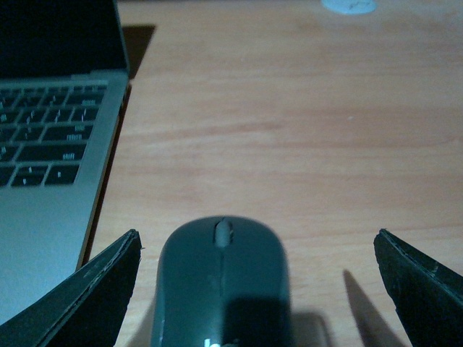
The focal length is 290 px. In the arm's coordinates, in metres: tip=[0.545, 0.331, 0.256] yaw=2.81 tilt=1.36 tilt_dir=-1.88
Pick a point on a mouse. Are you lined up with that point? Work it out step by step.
Mouse: at (223, 283)
Going straight down, the gripper lands at: (254, 266)
Error right in the picture ~ -0.012 m
Error up in the picture ~ -0.007 m
Picture right, in the arm's axes = (cos(yaw), sin(yaw)) = (cos(2.81), sin(2.81)) = (-0.946, 0.326)
Picture up, in the arm's axes = (-sin(yaw), cos(yaw)) = (-0.326, -0.946)
Move = error right * picture right + error up * picture up = -0.012 * (-0.946, 0.326) + (-0.007) * (-0.326, -0.946) = (0.014, 0.003) m
Target = tip + move = (0.545, 0.331) + (0.014, 0.003) = (0.559, 0.334) m
Distance to move = sqrt(0.014**2 + 0.003**2) = 0.014 m
Lined up (within 0.02 m)? 0.014 < 0.02, so yes
